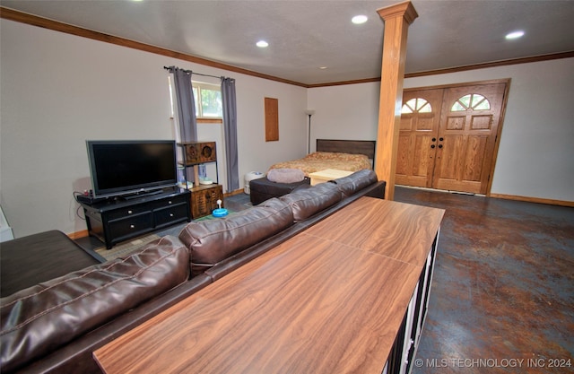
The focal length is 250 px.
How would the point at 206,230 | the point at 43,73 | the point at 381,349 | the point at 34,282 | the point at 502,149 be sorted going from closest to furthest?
the point at 381,349 → the point at 206,230 → the point at 34,282 → the point at 43,73 → the point at 502,149

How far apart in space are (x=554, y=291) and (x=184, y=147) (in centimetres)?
445

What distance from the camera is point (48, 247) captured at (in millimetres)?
1852

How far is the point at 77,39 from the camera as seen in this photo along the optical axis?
2928 millimetres

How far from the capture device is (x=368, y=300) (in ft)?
2.80

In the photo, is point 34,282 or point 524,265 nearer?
point 34,282

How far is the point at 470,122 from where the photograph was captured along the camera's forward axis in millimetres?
4855

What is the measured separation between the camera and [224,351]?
0.64 meters

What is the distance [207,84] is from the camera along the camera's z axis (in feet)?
14.7

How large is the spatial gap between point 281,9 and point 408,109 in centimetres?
407

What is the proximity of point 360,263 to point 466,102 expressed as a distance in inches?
207

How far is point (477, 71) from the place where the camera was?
182 inches

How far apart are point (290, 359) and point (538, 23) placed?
4169 mm

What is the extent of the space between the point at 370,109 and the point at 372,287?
18.7 ft

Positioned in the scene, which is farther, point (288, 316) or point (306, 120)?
point (306, 120)

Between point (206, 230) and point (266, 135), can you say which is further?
point (266, 135)

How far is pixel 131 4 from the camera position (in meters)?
2.32

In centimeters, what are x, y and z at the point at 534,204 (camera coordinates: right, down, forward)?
(436, 30, 443)

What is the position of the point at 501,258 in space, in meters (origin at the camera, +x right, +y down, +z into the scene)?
(2.26, 0.76, 2.64)

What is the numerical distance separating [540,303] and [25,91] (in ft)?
17.0

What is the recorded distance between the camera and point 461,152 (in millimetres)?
5023

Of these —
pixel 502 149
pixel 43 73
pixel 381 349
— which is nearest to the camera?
pixel 381 349

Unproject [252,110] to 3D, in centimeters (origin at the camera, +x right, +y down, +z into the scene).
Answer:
(-73, -161, 529)
